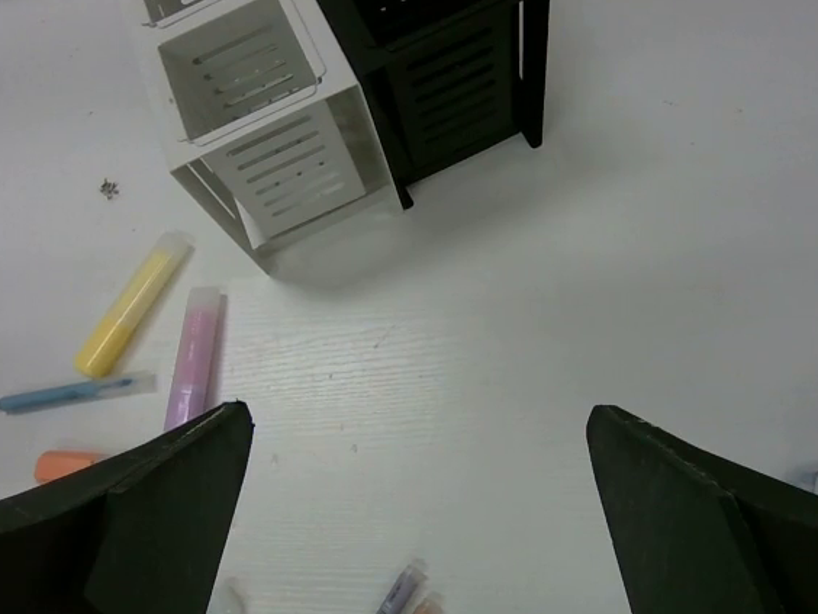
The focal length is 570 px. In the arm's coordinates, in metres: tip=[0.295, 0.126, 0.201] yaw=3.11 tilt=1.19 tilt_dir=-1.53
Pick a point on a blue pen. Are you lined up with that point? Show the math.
Blue pen: pixel (128, 383)
Where the gripper would land if it went straight down: (479, 483)
Offset right in the image ≈ -0.241 m
Offset up in the image ≈ 0.069 m
Image right, in the arm's axes = (cos(yaw), sin(yaw)) = (cos(3.11), sin(3.11)) = (-1.000, 0.032)
Image up, in the arm's axes = (-sin(yaw), cos(yaw)) = (-0.032, -1.000)
Move = offset right × image right + offset up × image up = -0.241 × (-1.000, 0.032) + 0.069 × (-0.032, -1.000) = (0.239, -0.077) m
Target = tip + move = (0.295, 0.126) + (0.239, -0.077) = (0.534, 0.049) m
Distance to move = √(0.239² + (-0.077)²) = 0.251 m
Lined up (within 0.02 m)? 0.251 ≥ 0.02, so no
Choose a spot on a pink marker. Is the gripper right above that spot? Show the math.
Pink marker: pixel (203, 311)
Where the gripper would land if it went straight down: (479, 483)
Offset right in the image ≈ -0.185 m
Offset up in the image ≈ 0.117 m
Image right, in the arm's axes = (cos(yaw), sin(yaw)) = (cos(3.11), sin(3.11)) = (-1.000, 0.032)
Image up, in the arm's axes = (-sin(yaw), cos(yaw)) = (-0.032, -1.000)
Move = offset right × image right + offset up × image up = -0.185 × (-1.000, 0.032) + 0.117 × (-0.032, -1.000) = (0.181, -0.123) m
Target = tip + move = (0.295, 0.126) + (0.181, -0.123) = (0.476, 0.003) m
Distance to move = √(0.181² + (-0.123)²) = 0.219 m
Lined up (within 0.02 m)? 0.219 ≥ 0.02, so no
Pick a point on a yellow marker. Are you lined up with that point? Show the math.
Yellow marker: pixel (106, 346)
Where the gripper would land if it went straight down: (479, 483)
Offset right in the image ≈ -0.254 m
Offset up in the image ≈ 0.095 m
Image right, in the arm's axes = (cos(yaw), sin(yaw)) = (cos(3.11), sin(3.11)) = (-1.000, 0.032)
Image up, in the arm's axes = (-sin(yaw), cos(yaw)) = (-0.032, -1.000)
Move = offset right × image right + offset up × image up = -0.254 × (-1.000, 0.032) + 0.095 × (-0.032, -1.000) = (0.251, -0.103) m
Target = tip + move = (0.295, 0.126) + (0.251, -0.103) = (0.546, 0.023) m
Distance to move = √(0.251² + (-0.103)²) = 0.271 m
Lined up (within 0.02 m)? 0.271 ≥ 0.02, so no
